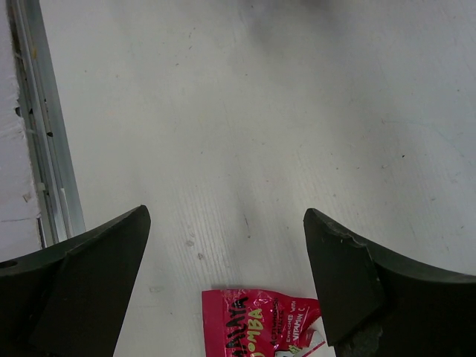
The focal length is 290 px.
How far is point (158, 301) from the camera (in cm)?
26.5
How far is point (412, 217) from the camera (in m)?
0.24
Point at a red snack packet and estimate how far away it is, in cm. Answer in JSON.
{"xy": [247, 323], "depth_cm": 24.1}
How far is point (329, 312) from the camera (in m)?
0.11
